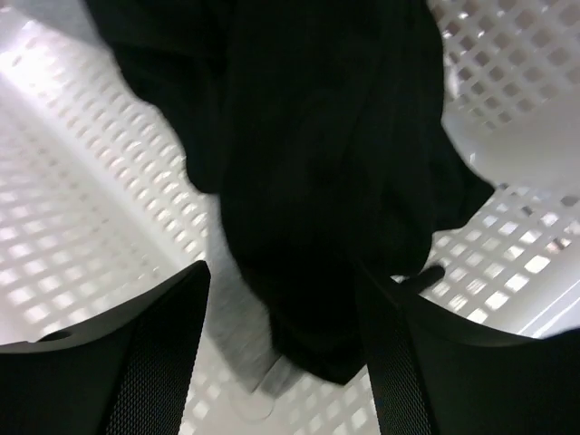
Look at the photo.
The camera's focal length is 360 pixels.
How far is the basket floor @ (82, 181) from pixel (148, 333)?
Around 0.164m.
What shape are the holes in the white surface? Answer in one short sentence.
The holes are roughly square.
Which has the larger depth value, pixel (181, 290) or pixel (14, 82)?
Pixel (14, 82).
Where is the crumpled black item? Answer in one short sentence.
It is inside a white basket, partly on top of a pale grey item.
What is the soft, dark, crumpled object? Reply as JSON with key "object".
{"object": "black cloth"}
